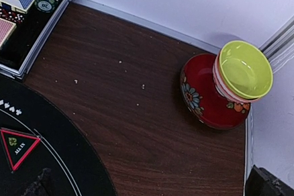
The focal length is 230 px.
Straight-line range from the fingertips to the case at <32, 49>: 30.0 centimeters.
